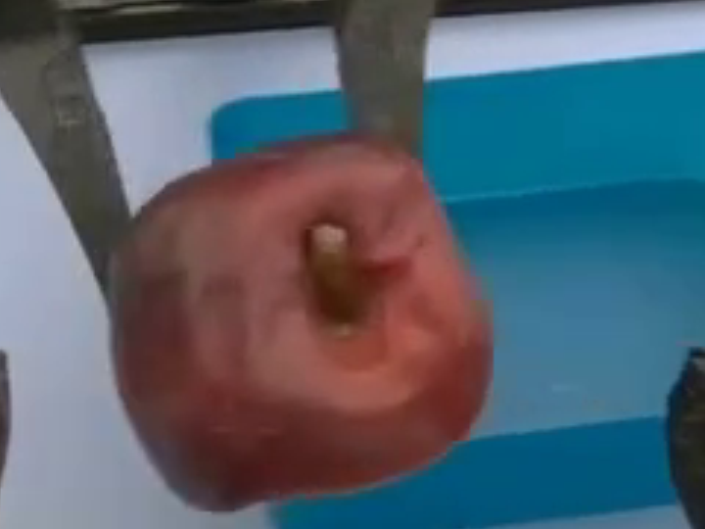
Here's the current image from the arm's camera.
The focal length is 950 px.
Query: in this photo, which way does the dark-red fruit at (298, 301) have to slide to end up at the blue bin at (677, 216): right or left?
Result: right
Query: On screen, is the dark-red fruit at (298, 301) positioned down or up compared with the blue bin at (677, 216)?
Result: down
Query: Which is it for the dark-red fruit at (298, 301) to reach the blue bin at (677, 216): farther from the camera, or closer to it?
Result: farther
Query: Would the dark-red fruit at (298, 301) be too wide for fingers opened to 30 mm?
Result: yes
